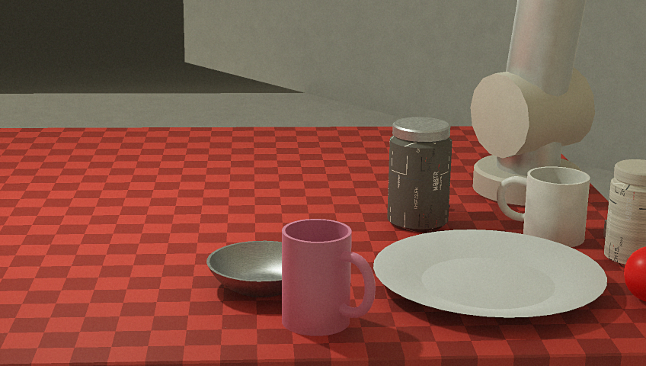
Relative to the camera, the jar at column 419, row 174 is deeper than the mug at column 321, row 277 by 0.27 m.
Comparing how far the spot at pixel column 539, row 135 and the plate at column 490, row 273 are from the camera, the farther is the spot at pixel column 539, row 135.
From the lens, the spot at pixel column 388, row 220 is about 1.33 m away.
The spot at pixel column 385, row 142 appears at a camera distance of 1.69 m.
